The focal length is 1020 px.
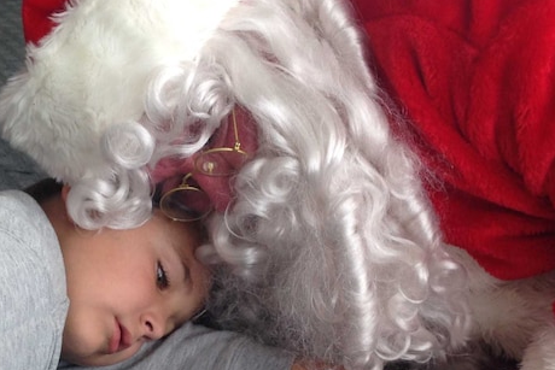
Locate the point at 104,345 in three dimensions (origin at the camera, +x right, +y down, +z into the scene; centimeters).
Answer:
(-15, 14, 89)

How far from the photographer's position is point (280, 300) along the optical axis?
3.01 ft

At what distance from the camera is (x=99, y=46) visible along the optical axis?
0.81 metres

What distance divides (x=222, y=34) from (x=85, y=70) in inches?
4.9

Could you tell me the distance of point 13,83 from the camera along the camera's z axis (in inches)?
34.0

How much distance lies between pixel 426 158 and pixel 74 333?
1.12 feet

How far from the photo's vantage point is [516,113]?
31.8 inches

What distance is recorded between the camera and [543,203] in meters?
0.87

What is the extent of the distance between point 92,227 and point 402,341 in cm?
29

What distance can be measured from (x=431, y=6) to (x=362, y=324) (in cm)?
27

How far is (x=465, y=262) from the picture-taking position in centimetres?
93

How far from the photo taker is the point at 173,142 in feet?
2.81

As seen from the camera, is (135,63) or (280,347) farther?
(280,347)

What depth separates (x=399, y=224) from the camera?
0.89 metres

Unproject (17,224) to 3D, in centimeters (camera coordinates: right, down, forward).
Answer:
(-22, 3, 84)

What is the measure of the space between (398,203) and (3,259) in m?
0.33

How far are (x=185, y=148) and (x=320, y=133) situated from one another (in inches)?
4.5

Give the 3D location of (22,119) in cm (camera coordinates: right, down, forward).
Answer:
(-21, -5, 84)

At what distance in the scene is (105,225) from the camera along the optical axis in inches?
34.2

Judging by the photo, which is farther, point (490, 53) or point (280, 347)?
point (280, 347)
